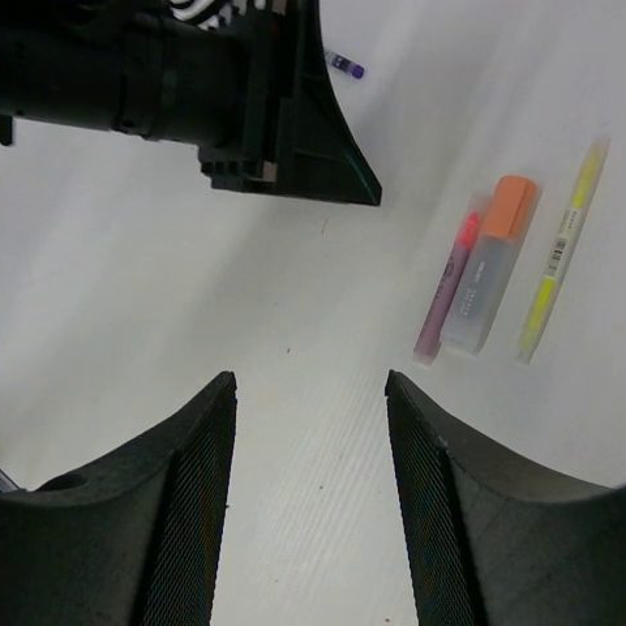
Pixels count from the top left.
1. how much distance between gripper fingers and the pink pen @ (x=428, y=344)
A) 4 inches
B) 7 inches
B
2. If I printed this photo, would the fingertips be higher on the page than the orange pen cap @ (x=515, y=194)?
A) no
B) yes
A
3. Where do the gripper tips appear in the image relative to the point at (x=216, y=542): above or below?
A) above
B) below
A
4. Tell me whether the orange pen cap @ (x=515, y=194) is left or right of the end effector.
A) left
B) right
B
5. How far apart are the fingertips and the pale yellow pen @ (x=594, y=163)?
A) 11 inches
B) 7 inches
A
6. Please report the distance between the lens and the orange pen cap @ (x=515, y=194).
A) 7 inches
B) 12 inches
B
